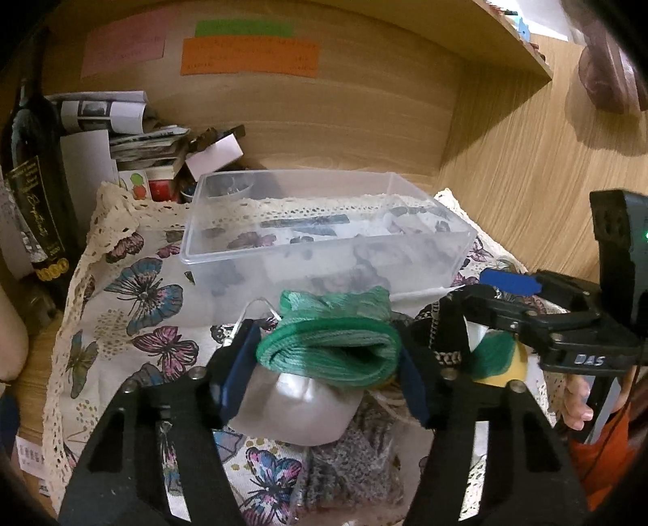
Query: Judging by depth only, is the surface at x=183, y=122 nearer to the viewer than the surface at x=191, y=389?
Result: nope
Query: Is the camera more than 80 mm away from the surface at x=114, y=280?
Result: yep
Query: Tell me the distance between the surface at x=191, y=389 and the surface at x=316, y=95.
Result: 407 mm
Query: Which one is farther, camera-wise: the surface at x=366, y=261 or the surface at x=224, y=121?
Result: the surface at x=224, y=121
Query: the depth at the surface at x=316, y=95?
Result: 331 mm
